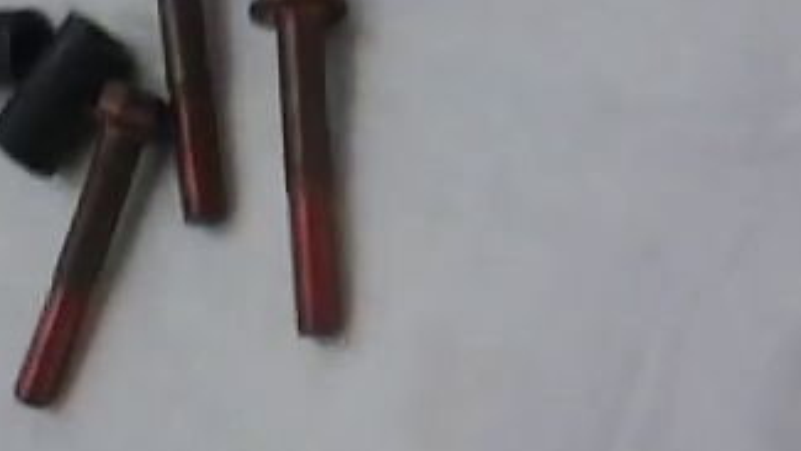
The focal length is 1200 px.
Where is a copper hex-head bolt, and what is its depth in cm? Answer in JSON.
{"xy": [126, 112], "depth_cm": 25.4}
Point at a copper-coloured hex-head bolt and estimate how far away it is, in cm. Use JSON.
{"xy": [296, 1], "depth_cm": 24.0}
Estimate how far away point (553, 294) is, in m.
0.224
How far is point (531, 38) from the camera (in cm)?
23.2
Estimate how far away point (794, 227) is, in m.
0.207
